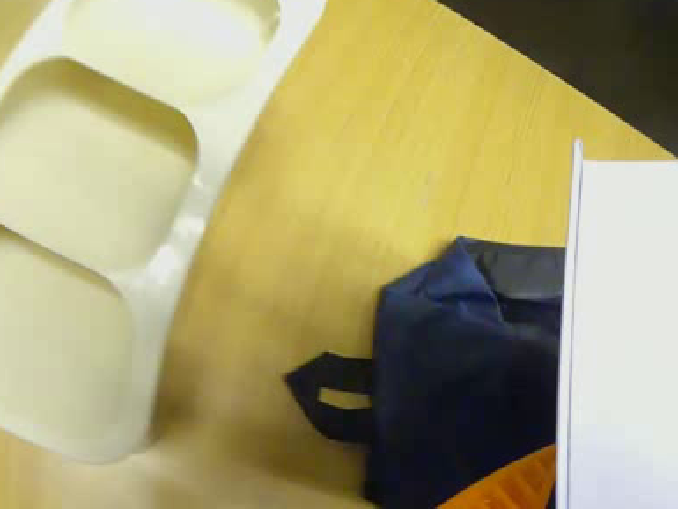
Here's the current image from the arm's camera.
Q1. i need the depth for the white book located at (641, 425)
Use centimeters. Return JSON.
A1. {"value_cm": 9.5}

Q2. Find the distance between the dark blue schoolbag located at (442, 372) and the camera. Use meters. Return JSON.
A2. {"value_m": 0.356}

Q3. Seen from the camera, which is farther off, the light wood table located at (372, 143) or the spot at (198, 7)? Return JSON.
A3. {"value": "light wood table located at (372, 143)"}

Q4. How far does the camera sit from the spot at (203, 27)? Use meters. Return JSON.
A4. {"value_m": 0.217}

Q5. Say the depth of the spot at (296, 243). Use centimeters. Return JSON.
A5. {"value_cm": 38.7}

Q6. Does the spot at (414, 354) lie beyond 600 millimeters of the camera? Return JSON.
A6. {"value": false}

